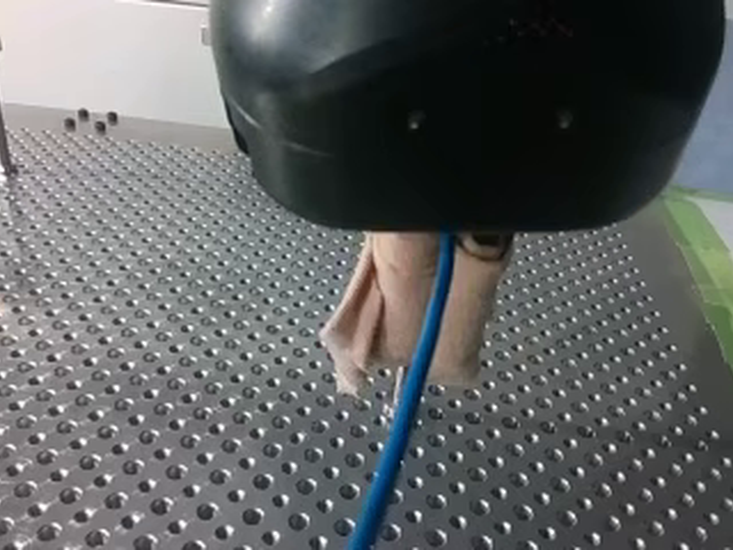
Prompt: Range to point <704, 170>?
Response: Approx. 735 millimeters

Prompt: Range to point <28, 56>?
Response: Approx. 1117 millimeters

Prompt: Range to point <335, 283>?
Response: Approx. 475 millimeters

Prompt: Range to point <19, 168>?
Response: Approx. 595 millimeters

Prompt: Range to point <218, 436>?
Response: Approx. 342 millimeters

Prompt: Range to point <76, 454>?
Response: Approx. 326 millimeters

